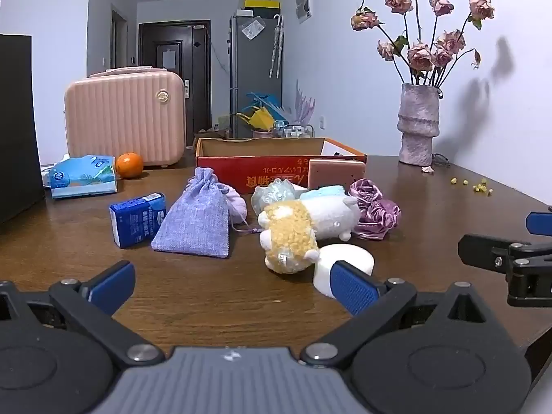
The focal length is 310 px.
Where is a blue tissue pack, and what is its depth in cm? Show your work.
Location: (136, 218)
Opposite edges: (133, 198), (145, 239)
Size in the image = sqrt((145 - 133)^2 + (239 - 198)^2) = 43 px
Physical size ≈ 5.5 cm
Distance = focal length * physical size / size in the image = 310 * 5.5 / 43 = 39.7 cm
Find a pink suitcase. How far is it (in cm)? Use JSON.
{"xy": [120, 110], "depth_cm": 68.4}
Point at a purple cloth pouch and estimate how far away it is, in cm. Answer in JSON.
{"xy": [195, 225], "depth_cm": 36.0}
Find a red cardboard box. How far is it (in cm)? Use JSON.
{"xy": [245, 164], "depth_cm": 54.0}
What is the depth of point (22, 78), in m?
0.435
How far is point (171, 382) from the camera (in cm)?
4.9
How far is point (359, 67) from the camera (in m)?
1.521
